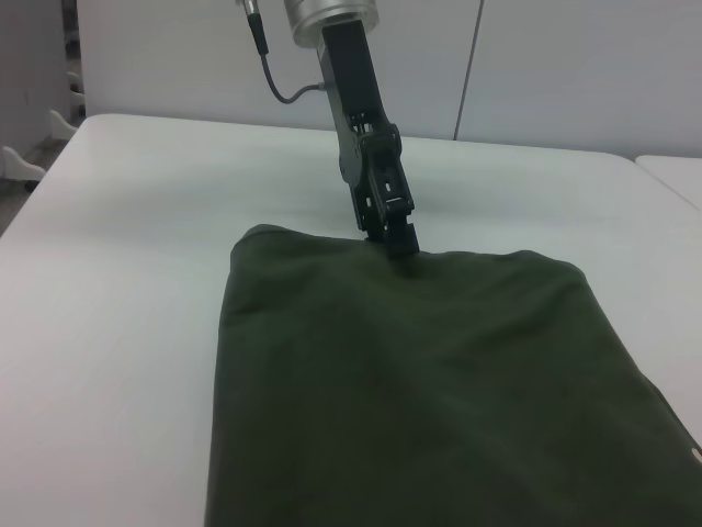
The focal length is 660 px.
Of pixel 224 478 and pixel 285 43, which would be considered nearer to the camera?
pixel 224 478

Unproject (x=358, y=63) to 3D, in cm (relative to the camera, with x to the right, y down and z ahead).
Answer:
(0.1, -14.4, 47.3)

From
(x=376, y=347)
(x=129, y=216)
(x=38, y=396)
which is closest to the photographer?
(x=38, y=396)

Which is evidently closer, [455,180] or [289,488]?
[289,488]

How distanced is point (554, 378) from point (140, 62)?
1.839ft

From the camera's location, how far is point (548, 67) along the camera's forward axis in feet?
2.523

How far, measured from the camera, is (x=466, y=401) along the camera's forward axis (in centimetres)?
34.5

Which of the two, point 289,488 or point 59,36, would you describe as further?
point 59,36

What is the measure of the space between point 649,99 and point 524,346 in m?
0.540

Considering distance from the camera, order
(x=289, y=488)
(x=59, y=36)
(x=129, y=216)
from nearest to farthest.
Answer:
(x=289, y=488) < (x=129, y=216) < (x=59, y=36)

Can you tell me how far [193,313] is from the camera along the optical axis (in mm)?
405

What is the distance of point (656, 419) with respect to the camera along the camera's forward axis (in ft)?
1.143

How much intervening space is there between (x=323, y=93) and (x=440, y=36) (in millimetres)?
144

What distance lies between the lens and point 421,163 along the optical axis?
0.706m

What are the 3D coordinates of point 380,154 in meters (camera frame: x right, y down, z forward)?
(0.016, -0.079, 0.467)

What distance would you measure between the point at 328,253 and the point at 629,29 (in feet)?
1.678

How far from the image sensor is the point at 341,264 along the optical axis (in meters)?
0.447

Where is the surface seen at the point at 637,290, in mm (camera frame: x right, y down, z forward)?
(208, 18, 498)

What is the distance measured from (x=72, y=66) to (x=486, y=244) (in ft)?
9.286

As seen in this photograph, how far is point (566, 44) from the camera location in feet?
2.486

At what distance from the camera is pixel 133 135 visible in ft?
2.207

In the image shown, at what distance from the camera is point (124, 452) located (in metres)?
0.300

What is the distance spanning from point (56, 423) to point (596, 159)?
2.176ft
